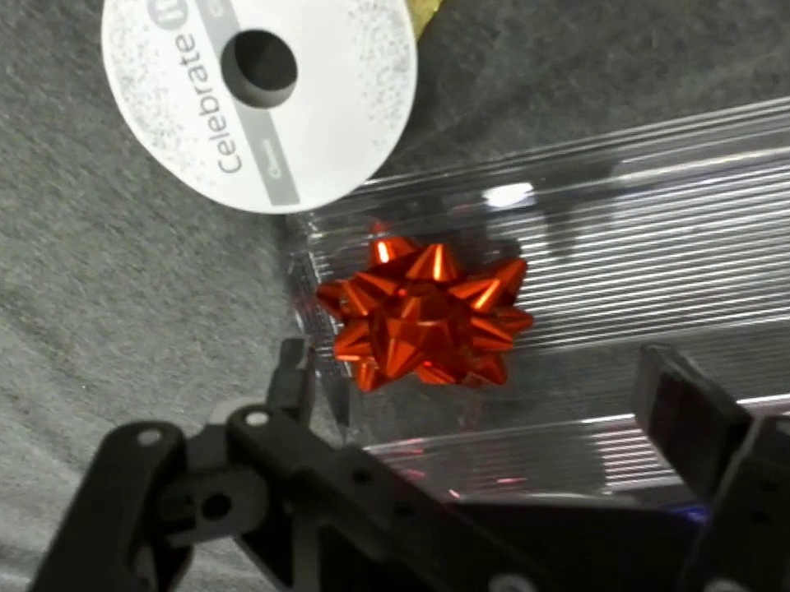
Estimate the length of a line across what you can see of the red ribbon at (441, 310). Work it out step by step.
Physical span ≈ 6.0 cm
Edge pixels: (333, 316), (516, 307)
Apparent span = √((516 − 333)² + (316 − 307)²) = 183 px
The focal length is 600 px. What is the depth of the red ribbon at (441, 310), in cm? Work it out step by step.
Distance from the camera = focal length × physical span ÷ apparent span = 600 × 6.0 ÷ 183 = 19.7 cm
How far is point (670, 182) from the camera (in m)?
0.186
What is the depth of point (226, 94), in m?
0.162
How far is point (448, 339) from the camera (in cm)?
19.0
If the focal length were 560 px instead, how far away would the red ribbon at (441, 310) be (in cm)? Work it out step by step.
Distance from the camera = focal length × physical span ÷ apparent span = 560 × 6.0 ÷ 183 = 18.4 cm
